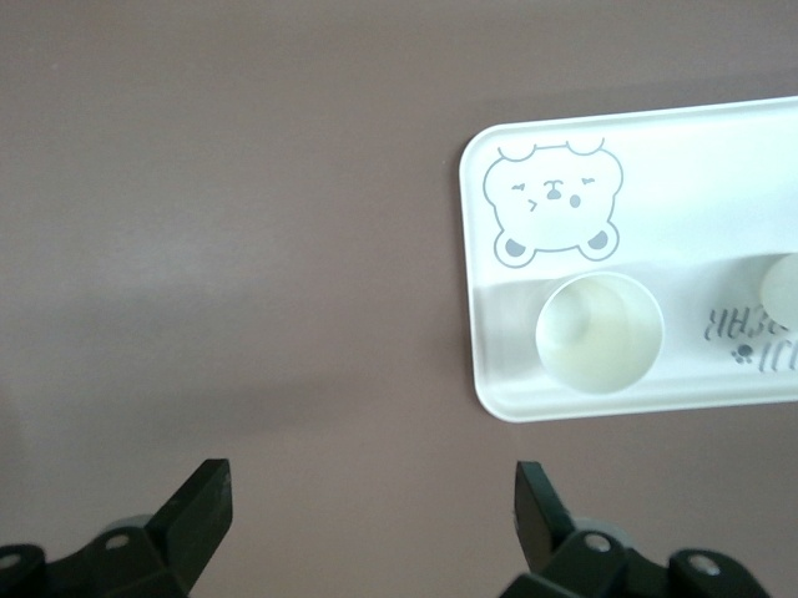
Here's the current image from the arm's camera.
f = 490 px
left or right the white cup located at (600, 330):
right
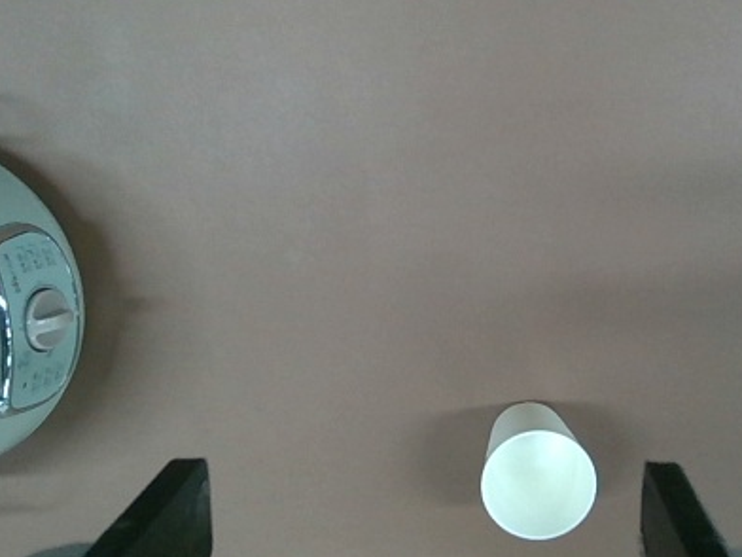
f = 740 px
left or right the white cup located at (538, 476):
right
